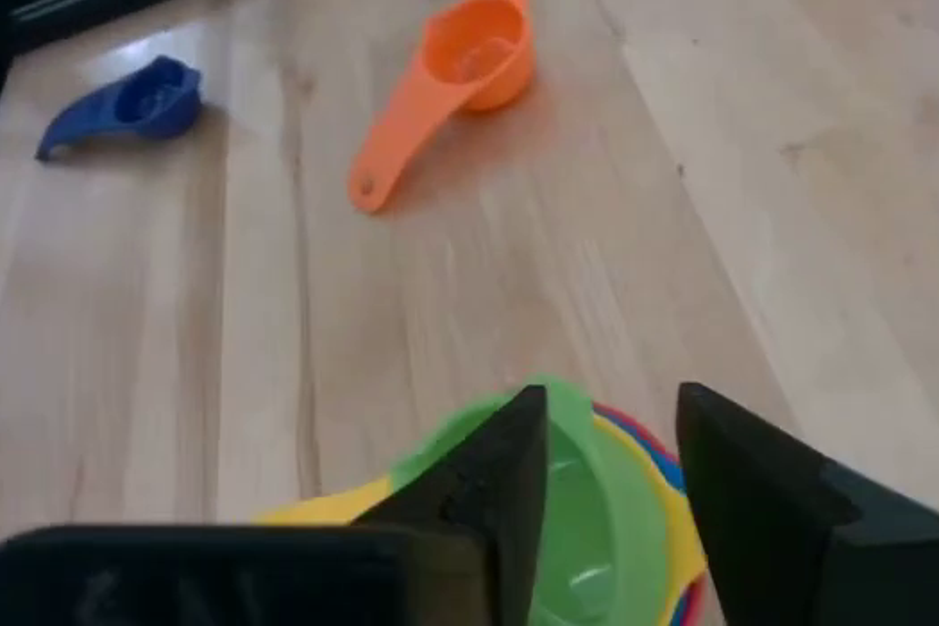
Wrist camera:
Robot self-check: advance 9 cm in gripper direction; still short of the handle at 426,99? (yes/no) yes
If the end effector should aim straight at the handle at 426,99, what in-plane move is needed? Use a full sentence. Aligning the claw with the handle at 426,99 in the gripper frame takes 7.5 cm to the left and 5.3 cm up.
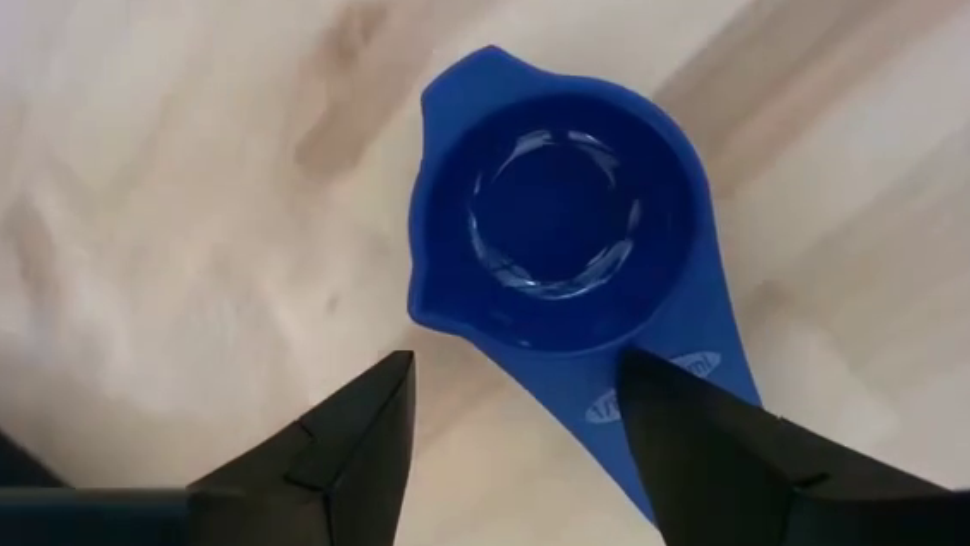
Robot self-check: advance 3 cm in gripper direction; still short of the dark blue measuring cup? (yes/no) no
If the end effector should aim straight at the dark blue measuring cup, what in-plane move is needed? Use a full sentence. Aligning the claw with the dark blue measuring cup in the gripper frame takes 1.1 cm to the right and 2.2 cm up.
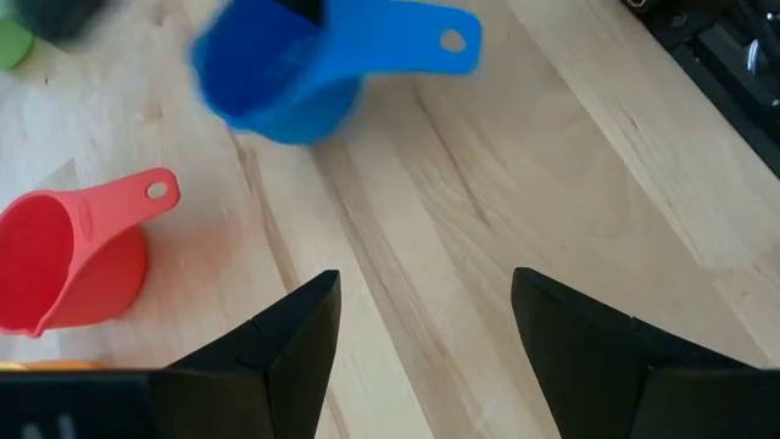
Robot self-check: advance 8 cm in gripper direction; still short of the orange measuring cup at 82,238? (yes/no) yes
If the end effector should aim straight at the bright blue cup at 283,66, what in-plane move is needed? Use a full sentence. Aligning the claw with the bright blue cup at 283,66 in the gripper frame takes 6.8 cm to the left and 6.2 cm up.
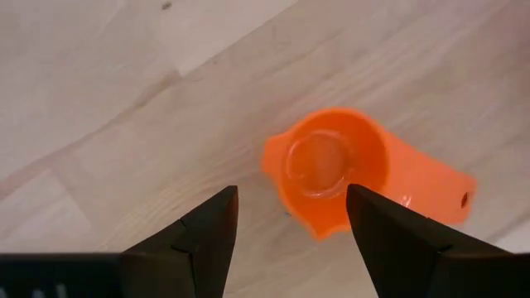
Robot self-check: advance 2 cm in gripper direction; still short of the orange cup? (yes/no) yes
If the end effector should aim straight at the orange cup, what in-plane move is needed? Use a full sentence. Aligning the claw with the orange cup in the gripper frame takes 3.1 cm to the right and 0.1 cm up.
